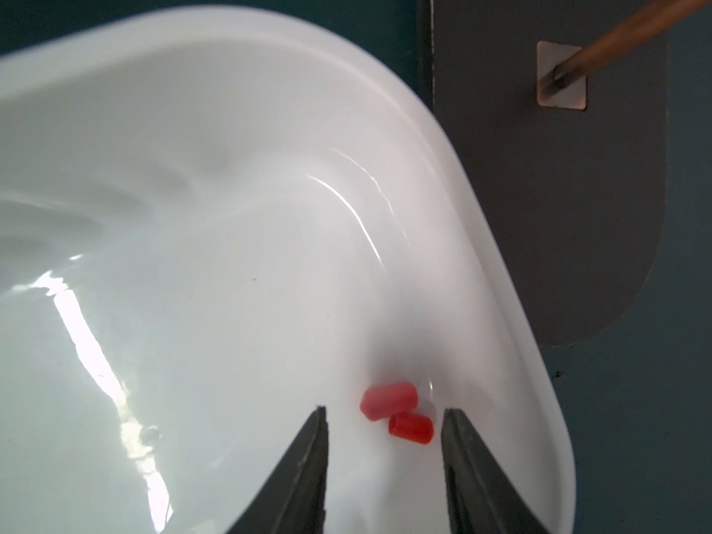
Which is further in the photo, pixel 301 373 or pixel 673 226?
pixel 673 226

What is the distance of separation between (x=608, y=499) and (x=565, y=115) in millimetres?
200

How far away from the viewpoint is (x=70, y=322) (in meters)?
0.116

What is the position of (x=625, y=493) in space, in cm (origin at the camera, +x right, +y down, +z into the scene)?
(15.9, 12.5, 16.7)

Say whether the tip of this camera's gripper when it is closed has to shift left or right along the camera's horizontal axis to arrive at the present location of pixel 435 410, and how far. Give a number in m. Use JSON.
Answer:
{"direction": "right", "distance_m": 0.032}

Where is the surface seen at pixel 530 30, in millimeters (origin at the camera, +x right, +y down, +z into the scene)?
(76, -97, 124)

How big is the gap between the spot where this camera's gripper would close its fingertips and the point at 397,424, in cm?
4.4

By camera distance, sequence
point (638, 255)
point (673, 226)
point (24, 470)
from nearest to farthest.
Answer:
point (24, 470)
point (638, 255)
point (673, 226)

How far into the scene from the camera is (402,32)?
0.437ft

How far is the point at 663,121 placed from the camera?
0.450 feet

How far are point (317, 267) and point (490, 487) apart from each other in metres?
0.092

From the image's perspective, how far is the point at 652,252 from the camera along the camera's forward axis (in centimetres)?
14.4

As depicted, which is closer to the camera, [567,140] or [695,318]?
[567,140]

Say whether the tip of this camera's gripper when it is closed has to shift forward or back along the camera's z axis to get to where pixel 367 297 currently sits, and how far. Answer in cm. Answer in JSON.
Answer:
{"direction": "forward", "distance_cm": 4.0}

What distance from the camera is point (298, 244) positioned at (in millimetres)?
129

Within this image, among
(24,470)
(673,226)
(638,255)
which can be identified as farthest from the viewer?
(673,226)

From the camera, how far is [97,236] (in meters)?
0.114

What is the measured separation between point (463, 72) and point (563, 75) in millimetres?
46

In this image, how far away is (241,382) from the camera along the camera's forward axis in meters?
0.130

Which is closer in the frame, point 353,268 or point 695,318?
point 353,268

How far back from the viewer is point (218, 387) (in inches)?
5.04

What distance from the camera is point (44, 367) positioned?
4.59 inches

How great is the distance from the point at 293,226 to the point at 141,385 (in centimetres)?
8.1

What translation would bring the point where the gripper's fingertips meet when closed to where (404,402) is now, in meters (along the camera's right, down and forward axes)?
(0.014, 0.008, 0.038)

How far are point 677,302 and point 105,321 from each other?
0.290m

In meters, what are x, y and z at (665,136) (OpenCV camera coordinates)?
(0.156, -0.061, 0.138)
